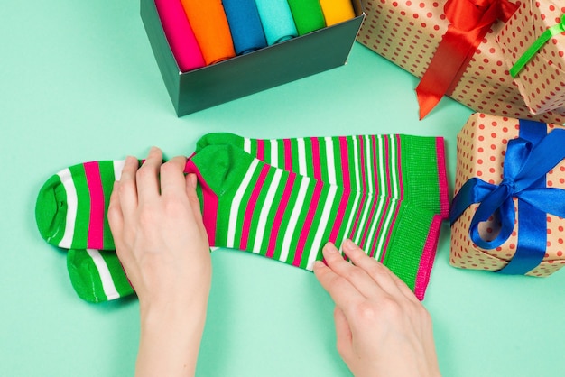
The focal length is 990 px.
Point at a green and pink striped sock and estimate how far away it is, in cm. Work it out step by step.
Pixel: (108, 273)
Endpoints: (40, 223), (440, 219)
Size in the image = sqrt((440 - 40)^2 + (223 - 219)^2) = 400 px
Real size: about 35.6 cm
Distance = focal length * real size / size in the image = 990 * 35.6 / 400 = 88.1 cm
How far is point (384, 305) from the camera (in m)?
0.830
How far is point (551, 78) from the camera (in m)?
0.843
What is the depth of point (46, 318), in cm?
87.7
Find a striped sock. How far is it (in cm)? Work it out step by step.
Pixel: (282, 224)
Endpoints: (70, 251), (439, 216)
Size in the image = sqrt((439 - 70)^2 + (251 - 216)^2) = 371 px
Real size: about 34.3 cm
Distance = focal length * real size / size in the image = 990 * 34.3 / 371 = 91.5 cm
